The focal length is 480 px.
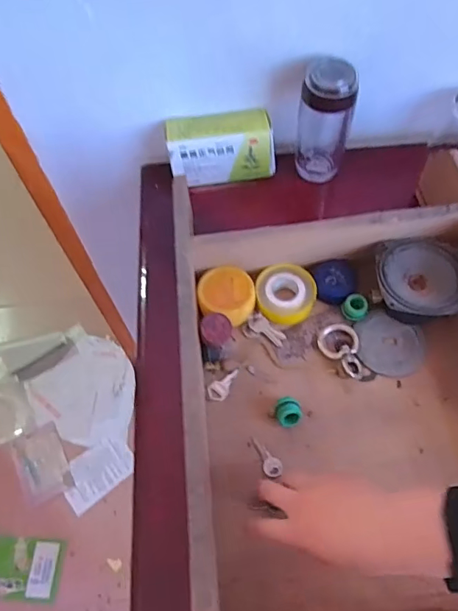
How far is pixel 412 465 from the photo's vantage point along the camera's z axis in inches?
20.15

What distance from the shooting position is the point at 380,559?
363mm

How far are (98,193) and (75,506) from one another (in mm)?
977

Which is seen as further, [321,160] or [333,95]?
[321,160]

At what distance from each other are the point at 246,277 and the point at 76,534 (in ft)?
3.76

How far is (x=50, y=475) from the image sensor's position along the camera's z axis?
144.5 cm

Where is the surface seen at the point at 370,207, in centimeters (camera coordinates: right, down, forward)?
(25.7, -17.9, 88.2)

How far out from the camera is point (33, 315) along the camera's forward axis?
6.451ft

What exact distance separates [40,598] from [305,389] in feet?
3.89

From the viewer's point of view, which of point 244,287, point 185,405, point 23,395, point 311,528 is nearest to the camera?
point 311,528

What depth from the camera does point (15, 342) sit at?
160.7 centimetres

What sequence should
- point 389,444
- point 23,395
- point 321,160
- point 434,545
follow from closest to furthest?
point 434,545 → point 389,444 → point 321,160 → point 23,395

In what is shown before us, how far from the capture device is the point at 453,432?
0.53m

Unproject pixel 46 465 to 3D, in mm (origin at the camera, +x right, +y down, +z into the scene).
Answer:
(-550, 484, 1462)

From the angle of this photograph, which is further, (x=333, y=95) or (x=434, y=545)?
(x=333, y=95)

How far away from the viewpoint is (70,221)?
89.9 centimetres

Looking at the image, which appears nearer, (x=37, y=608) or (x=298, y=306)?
(x=298, y=306)

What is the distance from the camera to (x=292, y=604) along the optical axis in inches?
17.57

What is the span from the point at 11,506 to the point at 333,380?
1.24 meters

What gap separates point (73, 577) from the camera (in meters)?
1.34

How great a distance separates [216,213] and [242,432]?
0.53 metres

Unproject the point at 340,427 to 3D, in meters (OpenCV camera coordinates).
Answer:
(0.123, 0.134, 0.532)

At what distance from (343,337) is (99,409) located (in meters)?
1.14
